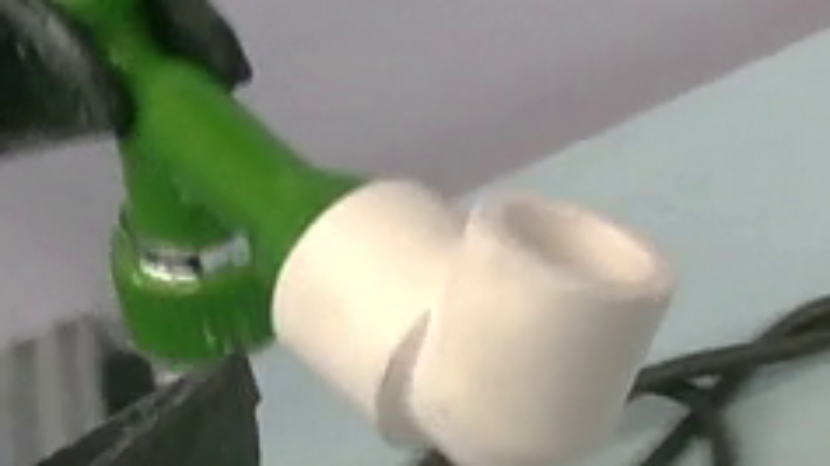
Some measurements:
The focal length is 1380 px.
In the real world, how wide is the white elbow fitting located at (485, 331)? -> 4.1 centimeters
